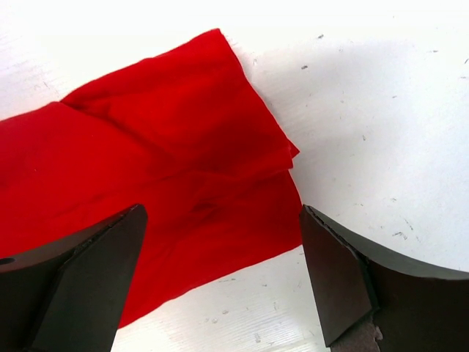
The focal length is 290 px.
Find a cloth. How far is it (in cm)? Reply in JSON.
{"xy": [171, 133], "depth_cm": 21.4}
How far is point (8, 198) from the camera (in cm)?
22.3
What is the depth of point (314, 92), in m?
0.211
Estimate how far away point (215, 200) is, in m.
0.236
